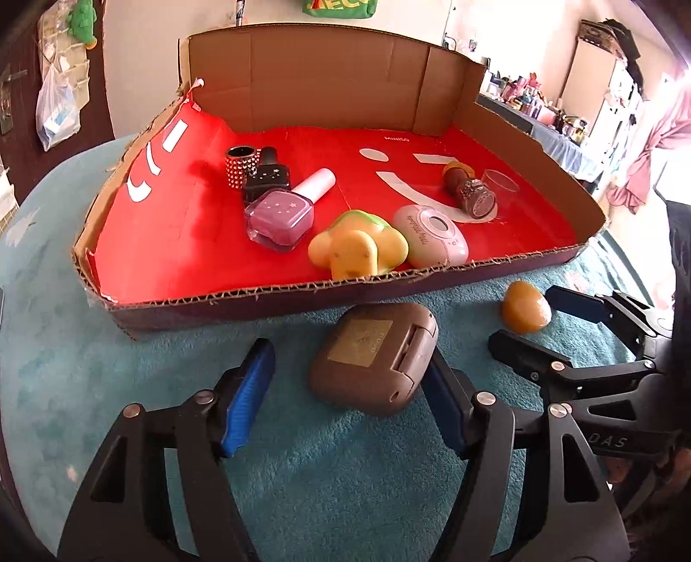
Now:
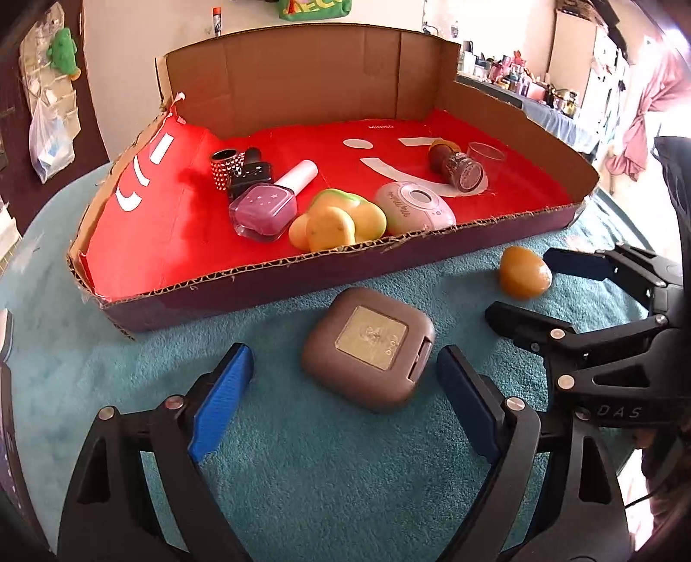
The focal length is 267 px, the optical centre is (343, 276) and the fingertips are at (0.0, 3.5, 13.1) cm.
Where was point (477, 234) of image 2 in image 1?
[489, 269]
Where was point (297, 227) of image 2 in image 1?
[318, 245]
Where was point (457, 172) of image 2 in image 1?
[471, 199]
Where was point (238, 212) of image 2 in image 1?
[254, 218]
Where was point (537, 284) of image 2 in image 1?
[536, 319]
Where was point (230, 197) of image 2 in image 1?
[245, 199]
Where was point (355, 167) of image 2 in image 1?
[371, 180]
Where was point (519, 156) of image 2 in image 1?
[531, 188]
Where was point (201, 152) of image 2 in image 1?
[214, 144]
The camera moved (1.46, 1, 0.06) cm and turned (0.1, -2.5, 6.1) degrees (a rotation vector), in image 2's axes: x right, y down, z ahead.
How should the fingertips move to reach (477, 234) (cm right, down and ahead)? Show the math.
Match in image 1: (489, 269)
Lens distortion: too large to triangulate
Depth by eye ≈ 12.8 cm
Right of the camera ≈ 7.1 cm
Down from the camera ≈ -2.2 cm
From the fingertips = (right, down, depth) - fingertips = (7.1, -2.2, 12.8) - (0.0, 3.5, 13.1) = (7.1, -5.7, -0.3) cm
Would the fingertips close on that exact spot? no
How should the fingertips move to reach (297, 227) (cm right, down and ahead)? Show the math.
Match in image 1: (318, 245)
Lens distortion: small
Without the rotation = (318, 245) rotated by (-0.1, 2.5, -6.1) degrees = (327, 248)
Disparity in x = 327 - 297 = 30 px
Pixels from centre = 327 - 343 = -16 px
Depth = (focal length · move right - pixels from centre · move ahead) / disparity = (267 · 1.46 - (-16) · 0.06) / 30 = (389.82 - (-0.96)) / 30 = 390.78 / 30 = 13.0 cm
Right of the camera = (x - centre x) · depth / focal length = (297 - 343) · 13.0 / 267 = -2.2 cm
Down from the camera = (y - centre y) · depth / focal length = (227 - 276) · 13.0 / 267 = -2.4 cm
From the fingertips = (right, down, depth) - fingertips = (-2.2, -2.4, 13.0) - (0.0, 3.5, 13.1) = (-2.2, -5.9, -0.1) cm
Would the fingertips close on that exact spot? no
